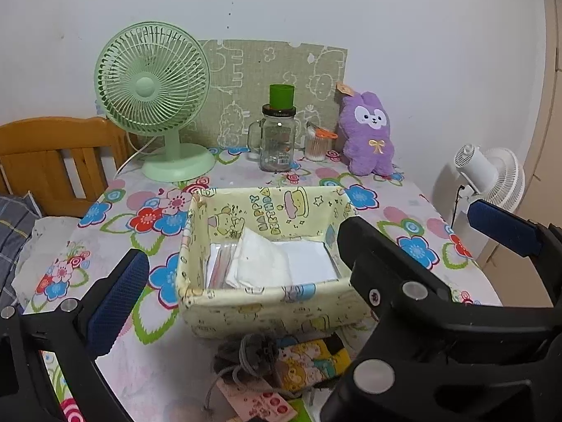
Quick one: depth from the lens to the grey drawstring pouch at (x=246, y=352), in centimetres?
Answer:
17.8 cm
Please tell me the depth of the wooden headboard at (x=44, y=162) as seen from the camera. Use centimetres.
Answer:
63.9 cm
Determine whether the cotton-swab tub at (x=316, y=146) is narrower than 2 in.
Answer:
No
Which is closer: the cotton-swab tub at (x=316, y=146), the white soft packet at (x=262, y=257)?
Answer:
The white soft packet
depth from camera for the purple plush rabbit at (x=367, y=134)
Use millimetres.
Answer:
538 mm
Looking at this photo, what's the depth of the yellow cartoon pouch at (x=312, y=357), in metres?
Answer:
0.195 m
